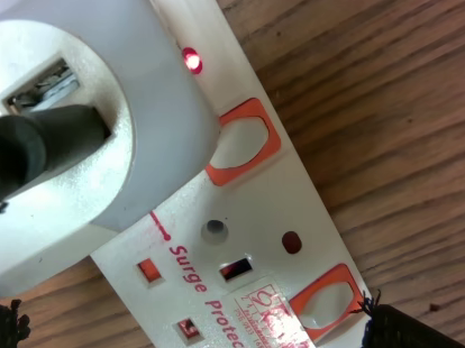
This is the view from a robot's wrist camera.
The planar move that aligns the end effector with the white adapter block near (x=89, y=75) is 16 mm left and 64 mm up.
